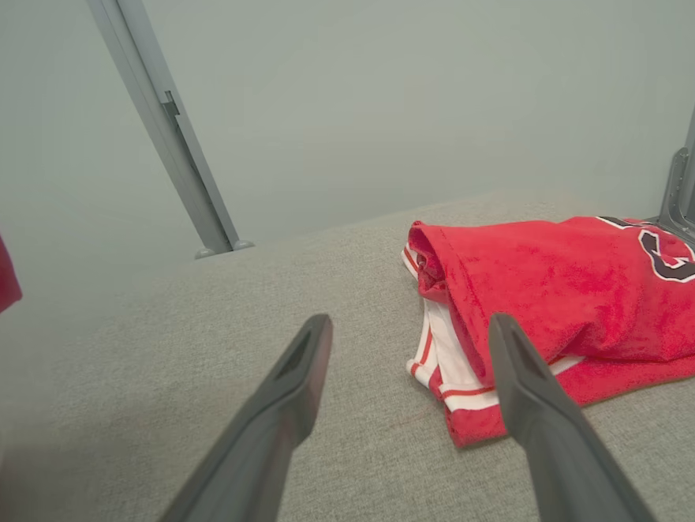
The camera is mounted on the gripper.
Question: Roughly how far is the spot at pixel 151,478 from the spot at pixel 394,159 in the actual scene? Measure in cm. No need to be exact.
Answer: Looks like 63 cm.

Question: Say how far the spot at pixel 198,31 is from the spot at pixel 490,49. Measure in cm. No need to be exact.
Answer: That's roughly 46 cm.

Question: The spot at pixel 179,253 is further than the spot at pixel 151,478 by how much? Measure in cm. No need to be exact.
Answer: The spot at pixel 179,253 is farther by 58 cm.

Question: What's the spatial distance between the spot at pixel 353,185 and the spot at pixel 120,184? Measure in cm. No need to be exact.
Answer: It comes to 39 cm.

